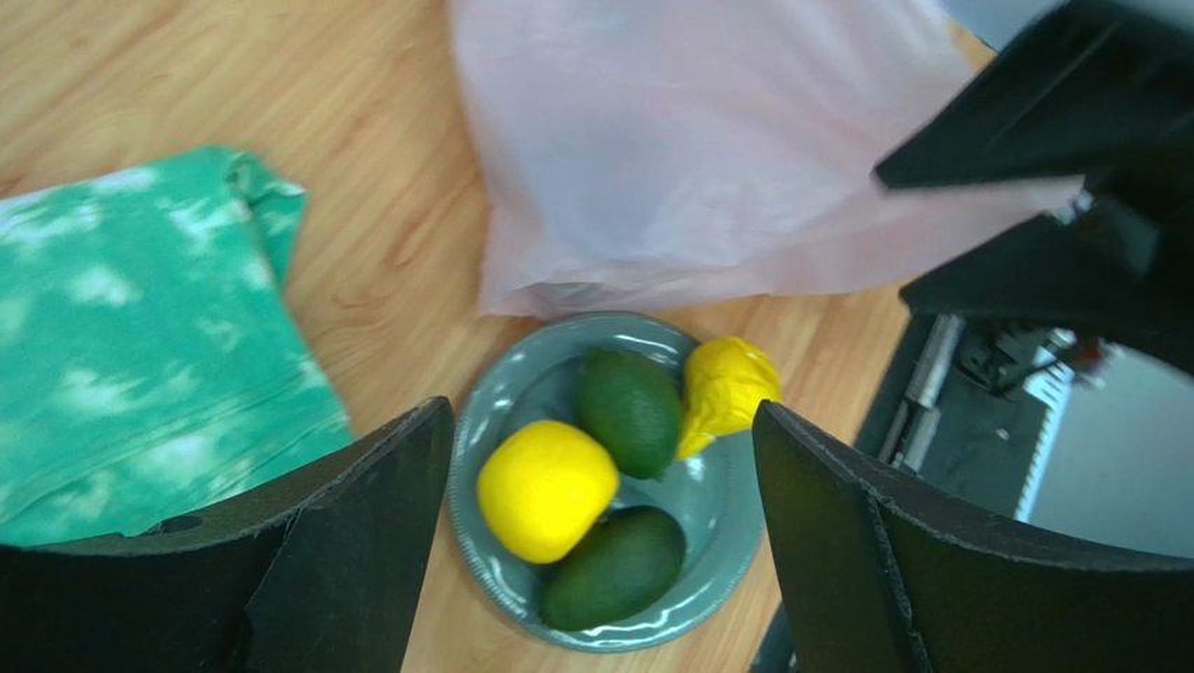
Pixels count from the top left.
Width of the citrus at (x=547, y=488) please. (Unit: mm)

69

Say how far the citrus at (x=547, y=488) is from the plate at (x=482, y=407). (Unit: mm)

87

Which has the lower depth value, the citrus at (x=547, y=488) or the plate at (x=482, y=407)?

citrus

